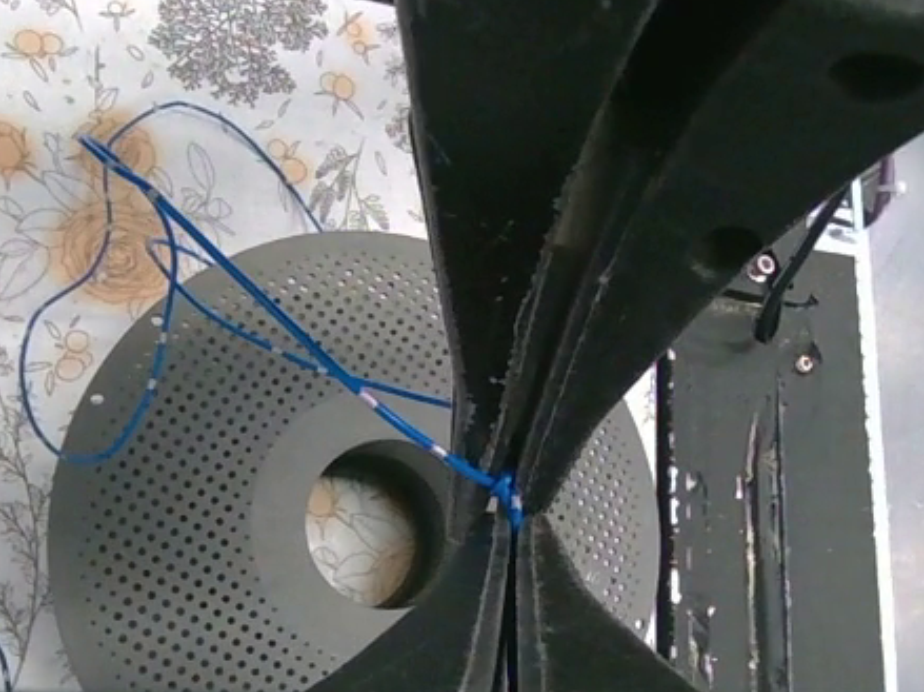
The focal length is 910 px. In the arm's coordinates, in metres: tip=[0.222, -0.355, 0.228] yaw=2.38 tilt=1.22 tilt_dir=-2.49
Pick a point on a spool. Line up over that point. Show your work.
Spool: at (201, 531)
Going straight down, the gripper lands at: (329, 610)
Error right in the picture ≈ -0.041 m
Error up in the picture ≈ 0.021 m
Picture right, in the arm's axes = (cos(yaw), sin(yaw)) = (cos(2.38), sin(2.38)) = (-0.724, 0.690)
Picture up, in the arm's axes = (-sin(yaw), cos(yaw)) = (-0.690, -0.724)
Move = error right × picture right + error up × picture up = -0.041 × (-0.724, 0.690) + 0.021 × (-0.690, -0.724) = (0.015, -0.043) m
Goal = tip + move = (0.222, -0.355) + (0.015, -0.043) = (0.237, -0.398) m
Length of the move = √(0.015² + (-0.043)²) = 0.046 m
Lined up before the move (within 0.02 m)? 0.046 ≥ 0.02, so no
